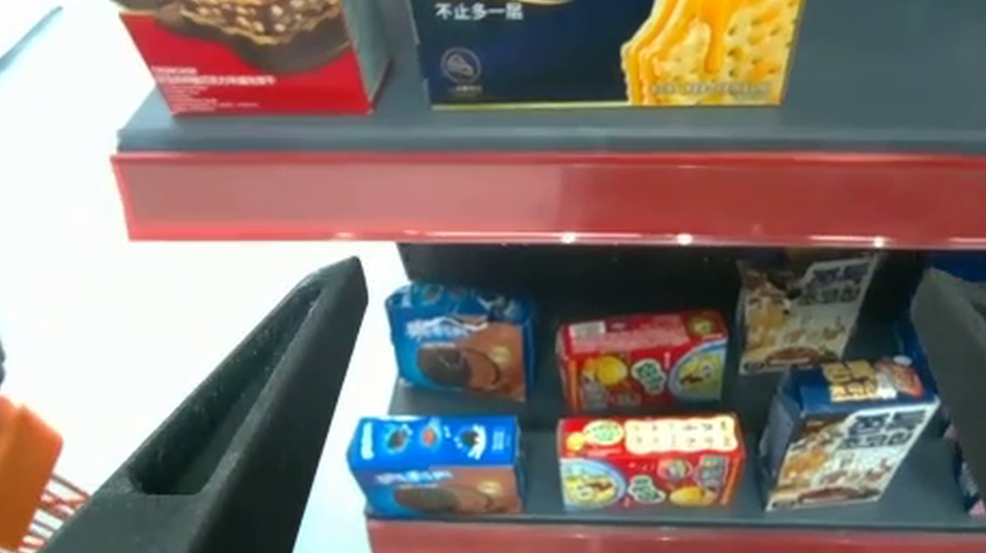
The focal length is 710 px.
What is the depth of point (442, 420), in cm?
54.0
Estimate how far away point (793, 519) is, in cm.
56.8
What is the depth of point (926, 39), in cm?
33.2
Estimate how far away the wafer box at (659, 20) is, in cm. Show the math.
Real span ≈ 14.9 cm
Opposite edges: (414, 20), (797, 20)
Span in pixels = 797 − 414 = 383 px
Depth = focal length × real span ÷ span in pixels = 710 × 14.9 ÷ 383 = 27.6 cm
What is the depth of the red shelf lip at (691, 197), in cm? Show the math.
Real span ≈ 3.8 cm
Opposite edges: (691, 241), (692, 153)
Span in pixels = √((692 − 691)² + (241 − 153)²) = 88 px
Depth = focal length × real span ÷ span in pixels = 710 × 3.8 ÷ 88 = 30.7 cm
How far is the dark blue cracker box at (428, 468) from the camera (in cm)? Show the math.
Real span ≈ 12.7 cm
Opposite edges: (351, 468), (519, 468)
Span in pixels = 519 − 351 = 168 px
Depth = focal length × real span ÷ span in pixels = 710 × 12.7 ÷ 168 = 53.7 cm
